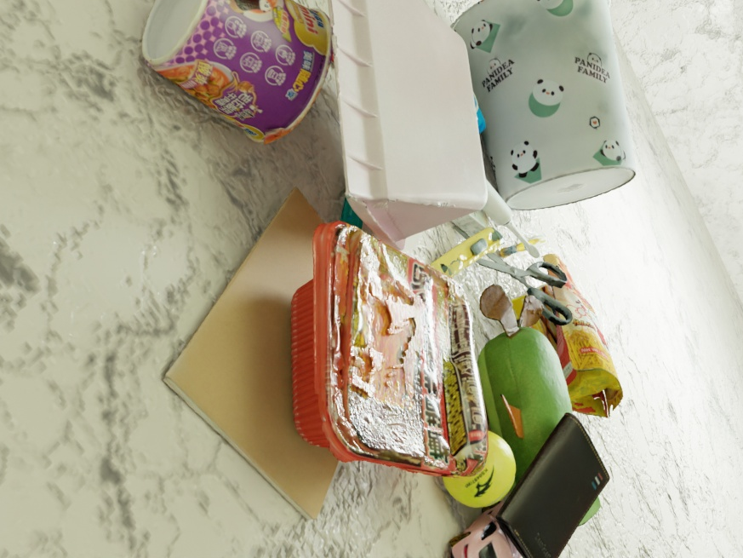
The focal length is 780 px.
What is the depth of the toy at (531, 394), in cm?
79.4
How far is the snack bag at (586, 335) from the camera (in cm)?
97.4
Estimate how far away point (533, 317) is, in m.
0.994
